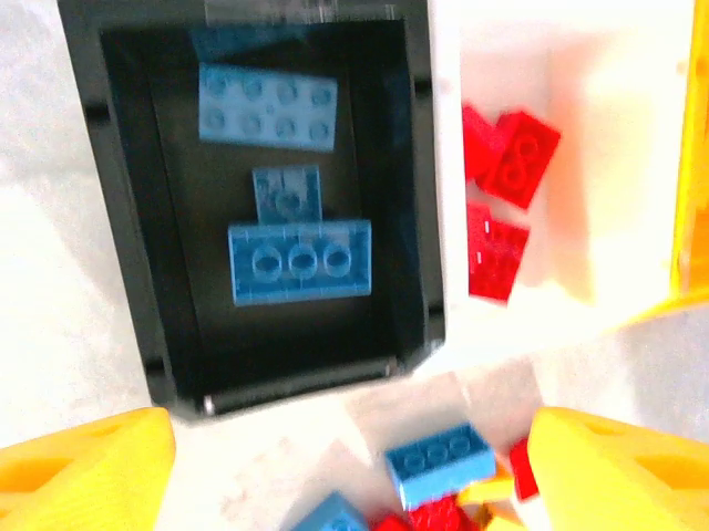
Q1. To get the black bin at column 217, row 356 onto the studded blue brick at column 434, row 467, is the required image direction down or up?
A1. Down.

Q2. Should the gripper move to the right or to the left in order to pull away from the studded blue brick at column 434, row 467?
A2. Left.

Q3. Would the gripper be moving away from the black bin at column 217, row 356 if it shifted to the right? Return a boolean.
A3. True

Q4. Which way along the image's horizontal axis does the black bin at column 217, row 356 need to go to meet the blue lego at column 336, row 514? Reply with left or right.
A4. Right.

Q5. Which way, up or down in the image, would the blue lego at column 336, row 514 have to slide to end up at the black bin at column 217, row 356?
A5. Up.

